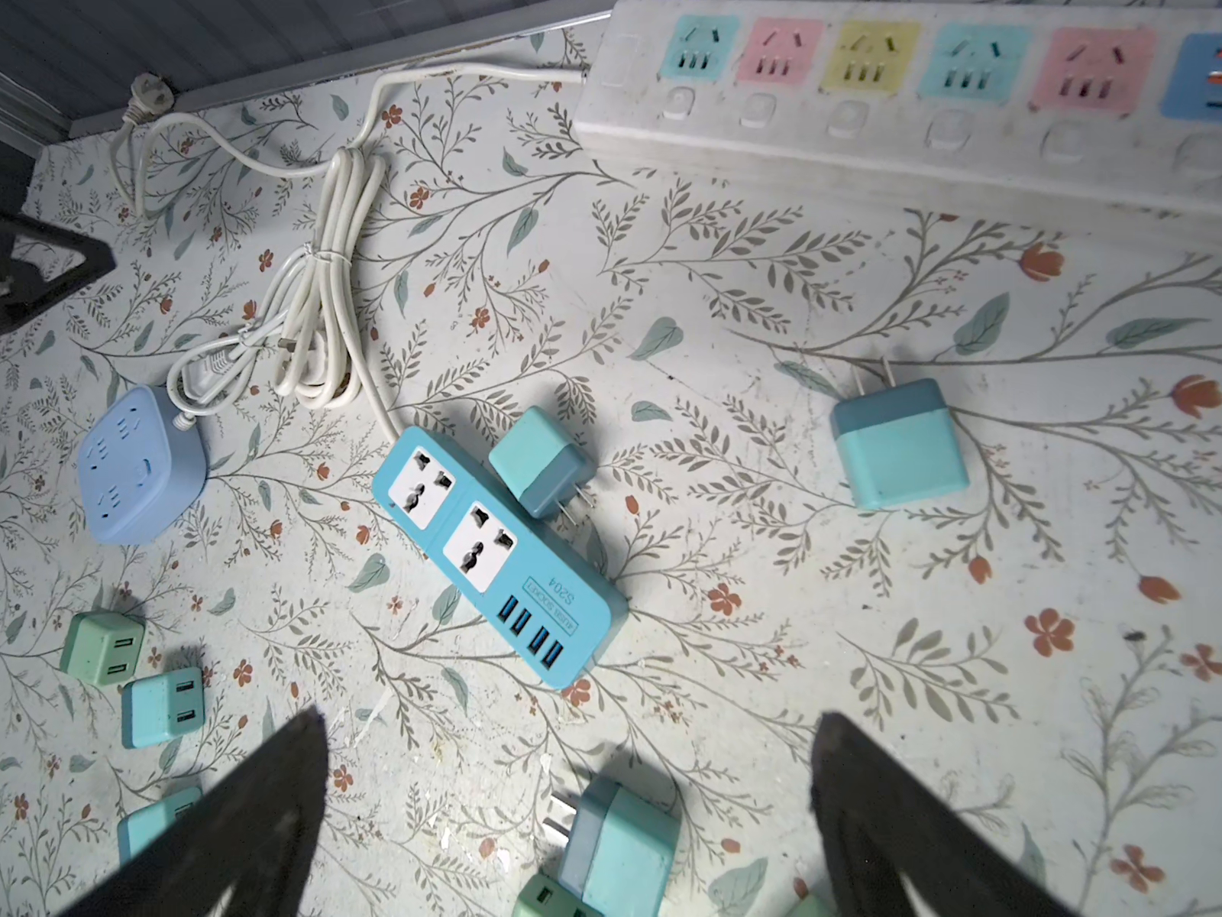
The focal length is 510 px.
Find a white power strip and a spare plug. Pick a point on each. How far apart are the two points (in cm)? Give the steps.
White power strip: at (974, 120), depth ≈ 22.1 cm
Spare plug: at (538, 460), depth ≈ 27.2 cm
Gap across the image ≈ 23.6 cm
Depth gap = 27.2 − 22.1 = 5.1 cm
Distance = √(gap across the image² + depth gap²) = √(23.6² + 5.1²) = 24.1 cm
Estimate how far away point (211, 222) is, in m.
0.45
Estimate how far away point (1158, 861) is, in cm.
18.8
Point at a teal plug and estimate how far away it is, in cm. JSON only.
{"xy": [900, 449], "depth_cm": 21.5}
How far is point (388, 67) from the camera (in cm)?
39.7
